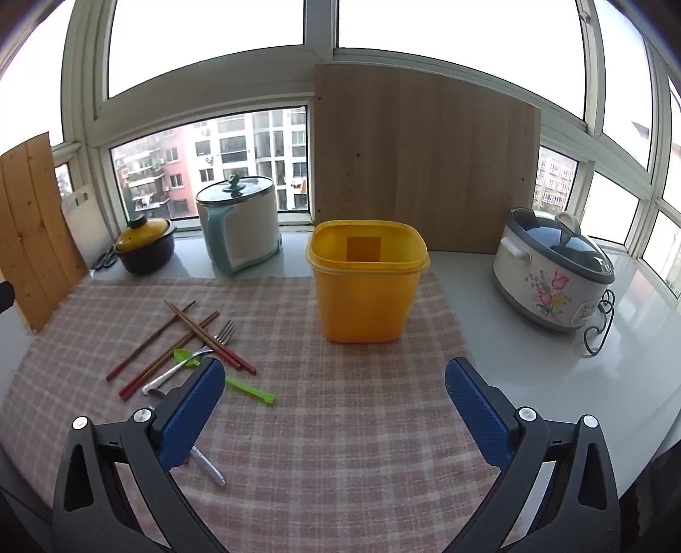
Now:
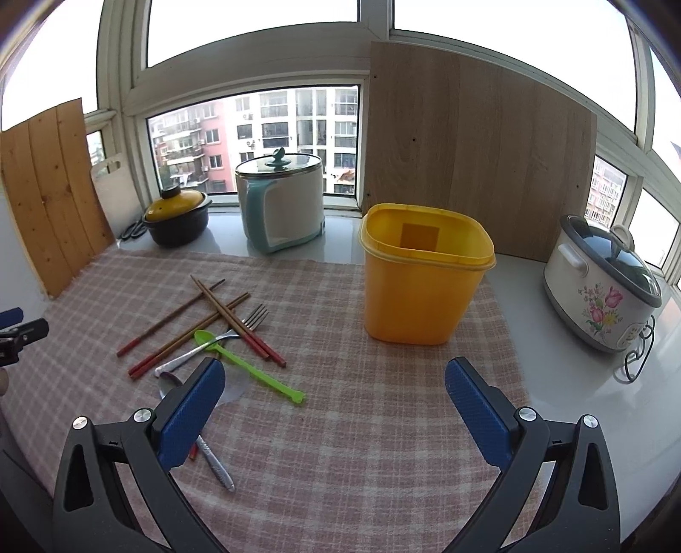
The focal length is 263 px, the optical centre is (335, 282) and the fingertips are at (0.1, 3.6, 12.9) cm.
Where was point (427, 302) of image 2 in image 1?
[372, 305]
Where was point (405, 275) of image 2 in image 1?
[349, 284]
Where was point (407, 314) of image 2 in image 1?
[356, 318]
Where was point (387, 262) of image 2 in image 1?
[331, 275]
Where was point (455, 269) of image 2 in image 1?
[391, 274]
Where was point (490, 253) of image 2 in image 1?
[423, 256]
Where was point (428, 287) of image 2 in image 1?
[370, 292]
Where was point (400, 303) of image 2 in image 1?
[348, 308]
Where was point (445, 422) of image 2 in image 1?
[402, 408]
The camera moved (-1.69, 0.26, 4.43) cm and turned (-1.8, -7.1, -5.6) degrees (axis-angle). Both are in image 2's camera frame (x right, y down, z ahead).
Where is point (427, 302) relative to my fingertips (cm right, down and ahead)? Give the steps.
Match in image 1: (372, 305)
Lens distortion: too large to triangulate
Depth ~ 26.1 cm
Right of the camera ~ 9.6 cm
Down from the camera ~ 2.0 cm
Offset = (right, down, depth) - fingertips = (9.6, 2.0, 26.1) - (0.1, 3.6, 12.9) = (9.5, -1.6, 13.2) cm
If I closed now, would that point be between the fingertips? no
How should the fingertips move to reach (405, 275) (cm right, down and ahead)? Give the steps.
Match in image 1: (349, 284)
Lens distortion: too large to triangulate
Depth ~ 24.2 cm
Right of the camera ~ 6.6 cm
Down from the camera ~ -0.7 cm
Offset = (right, down, depth) - fingertips = (6.6, -0.7, 24.2) - (0.1, 3.6, 12.9) = (6.5, -4.3, 11.3) cm
If I closed now, would that point be between the fingertips? no
